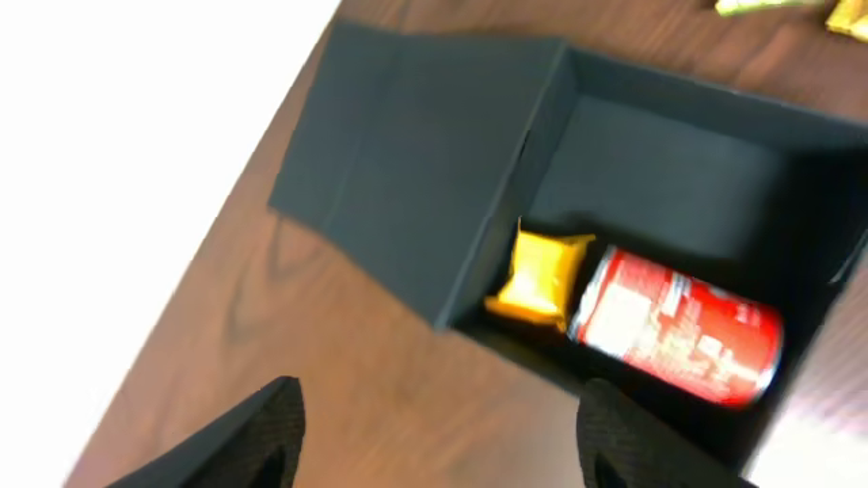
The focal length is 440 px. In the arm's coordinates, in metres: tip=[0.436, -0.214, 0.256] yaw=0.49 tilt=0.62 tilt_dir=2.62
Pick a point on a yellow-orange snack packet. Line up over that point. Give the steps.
Yellow-orange snack packet: at (532, 300)
Going straight down, the gripper lands at: (550, 310)
Gap right in the image ≈ -0.012 m
Gap up in the image ≈ 0.007 m
Image right, in the arm's axes = (cos(yaw), sin(yaw)) = (cos(0.49), sin(0.49)) = (0.882, 0.471)
Image up, in the arm's axes = (-sin(yaw), cos(yaw)) = (-0.471, 0.882)
Move = gap right · image right + gap up · image up = -0.012 · (0.882, 0.471) + 0.007 · (-0.471, 0.882) = (-0.014, 0.001) m
Target = tip + move = (0.436, -0.214) + (-0.014, 0.001) = (0.422, -0.213) m
Distance to move = √((-0.014)² + 0.001²) = 0.014 m
Already lined up (within 0.02 m)? 0.014 < 0.02, so yes
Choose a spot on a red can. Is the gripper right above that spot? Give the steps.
Red can: at (685, 331)
Going straight down, the gripper lands at: (550, 310)
Gap right in the image ≈ 0.080 m
Gap up in the image ≈ -0.004 m
Image right, in the arm's axes = (cos(yaw), sin(yaw)) = (cos(0.49), sin(0.49)) = (0.882, 0.471)
Image up, in the arm's axes = (-sin(yaw), cos(yaw)) = (-0.471, 0.882)
Move = gap right · image right + gap up · image up = 0.080 · (0.882, 0.471) + (-0.004) · (-0.471, 0.882) = (0.072, 0.034) m
Target = tip + move = (0.436, -0.214) + (0.072, 0.034) = (0.508, -0.180) m
Distance to move = √(0.072² + 0.034²) = 0.080 m
Lined up (within 0.02 m)? 0.080 ≥ 0.02, so no
